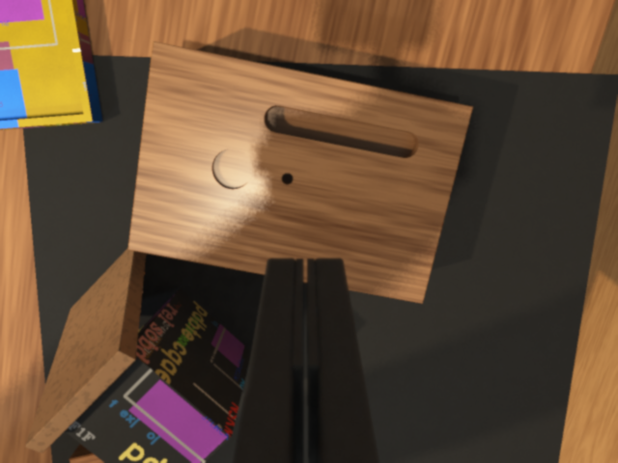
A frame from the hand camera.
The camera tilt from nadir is 12 degrees.
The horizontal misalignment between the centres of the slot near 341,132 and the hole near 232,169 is 65 millimeters.
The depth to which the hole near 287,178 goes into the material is 12 millimeters.
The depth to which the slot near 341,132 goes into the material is 13 millimeters.
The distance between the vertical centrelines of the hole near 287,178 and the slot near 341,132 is 40 millimeters.
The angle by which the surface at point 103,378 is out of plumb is 70 degrees.
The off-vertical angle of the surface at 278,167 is 90 degrees.
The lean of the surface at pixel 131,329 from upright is 0 degrees.
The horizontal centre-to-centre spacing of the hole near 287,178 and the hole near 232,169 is 32 millimeters.
